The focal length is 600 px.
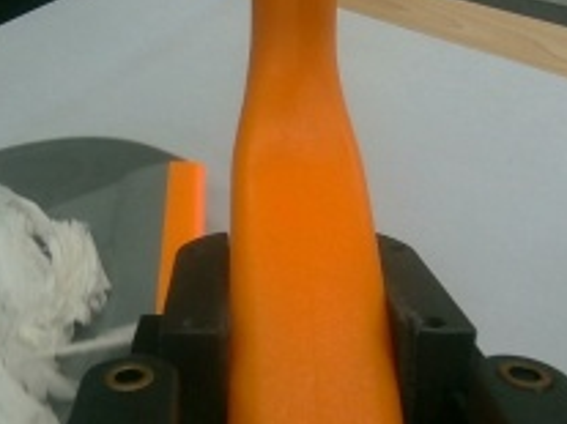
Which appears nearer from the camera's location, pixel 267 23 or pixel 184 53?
pixel 267 23

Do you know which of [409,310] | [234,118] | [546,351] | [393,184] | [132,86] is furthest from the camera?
[132,86]

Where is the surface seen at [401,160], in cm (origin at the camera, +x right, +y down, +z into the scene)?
(6.2, -2.7, 32.7)

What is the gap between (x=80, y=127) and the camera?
0.37m

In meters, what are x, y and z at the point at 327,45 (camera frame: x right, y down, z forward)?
(0.009, -0.034, 0.124)

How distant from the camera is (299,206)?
0.10 meters

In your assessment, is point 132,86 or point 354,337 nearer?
point 354,337

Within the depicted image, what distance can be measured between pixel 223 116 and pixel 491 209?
16.5 centimetres

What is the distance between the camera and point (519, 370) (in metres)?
0.07

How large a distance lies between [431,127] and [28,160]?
0.712 feet

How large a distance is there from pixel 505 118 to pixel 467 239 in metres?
0.10

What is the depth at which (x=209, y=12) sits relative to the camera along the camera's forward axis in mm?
470

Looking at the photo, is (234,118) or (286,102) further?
(234,118)

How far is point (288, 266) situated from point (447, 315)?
0.02 meters

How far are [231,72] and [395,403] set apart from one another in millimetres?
350

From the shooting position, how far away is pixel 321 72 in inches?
4.84

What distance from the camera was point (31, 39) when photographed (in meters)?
0.46

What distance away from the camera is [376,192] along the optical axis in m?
0.31

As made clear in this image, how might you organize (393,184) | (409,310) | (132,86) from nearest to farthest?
1. (409,310)
2. (393,184)
3. (132,86)

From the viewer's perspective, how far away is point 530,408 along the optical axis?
0.213ft

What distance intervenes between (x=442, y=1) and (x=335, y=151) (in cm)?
44.6

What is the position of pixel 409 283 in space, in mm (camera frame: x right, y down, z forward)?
(18, 11, 88)

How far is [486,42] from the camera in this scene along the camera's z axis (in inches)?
17.84
